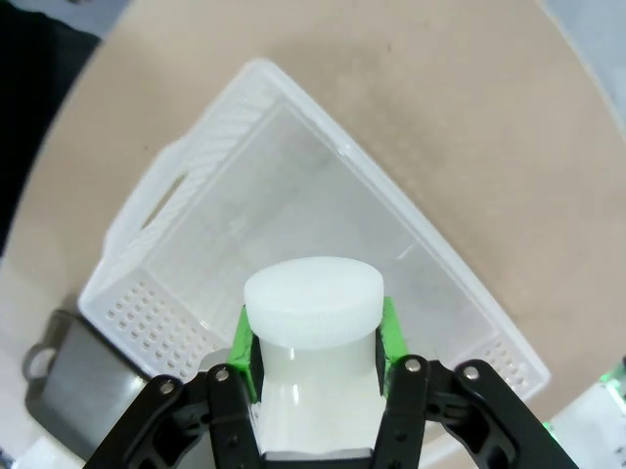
[request] What's nearer the camera in this picture, the spot at (188, 26) or the flask at pixel (313, 299)?
[reply] the flask at pixel (313, 299)
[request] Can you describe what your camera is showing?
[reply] My gripper is holding a white lidded container above a white plastic basket on a light brown surface, with a grey container off to the left.
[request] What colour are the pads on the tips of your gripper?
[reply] The pads on my gripper's tips are bright green.
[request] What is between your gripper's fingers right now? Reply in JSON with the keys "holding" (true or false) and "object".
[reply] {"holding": true, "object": "white container with a lid"}
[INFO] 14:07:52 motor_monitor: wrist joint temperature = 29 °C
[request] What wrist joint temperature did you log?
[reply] The logged wrist joint temperature was 29 °C.
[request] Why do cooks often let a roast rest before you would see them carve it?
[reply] Resting helps the meat hold on to its juices, so less runs out when it is carved.
